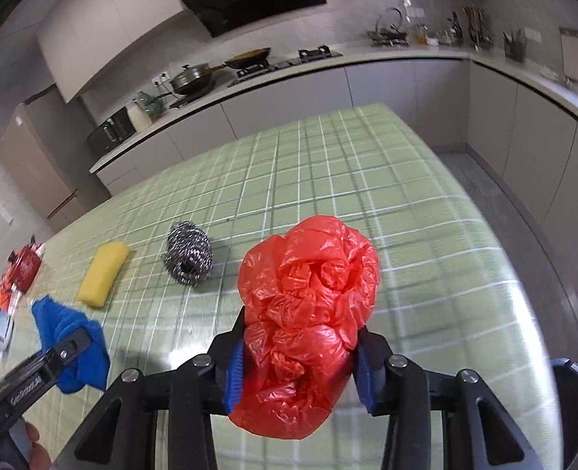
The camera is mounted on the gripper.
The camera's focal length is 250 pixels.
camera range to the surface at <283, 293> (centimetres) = 9.0
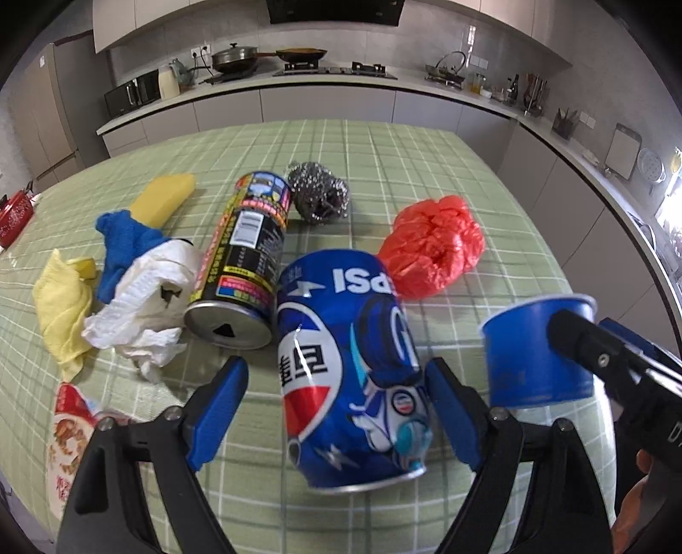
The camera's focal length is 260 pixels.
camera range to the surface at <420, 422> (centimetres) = 8.5
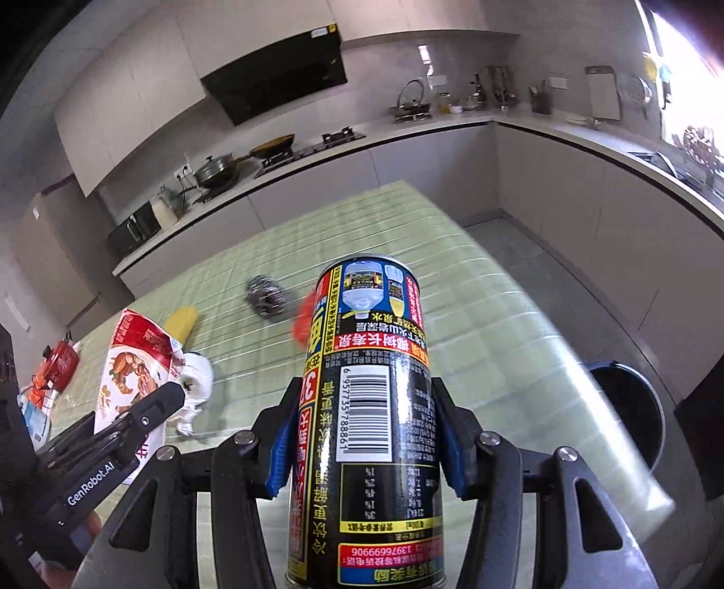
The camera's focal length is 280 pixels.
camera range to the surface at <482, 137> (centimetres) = 140.7
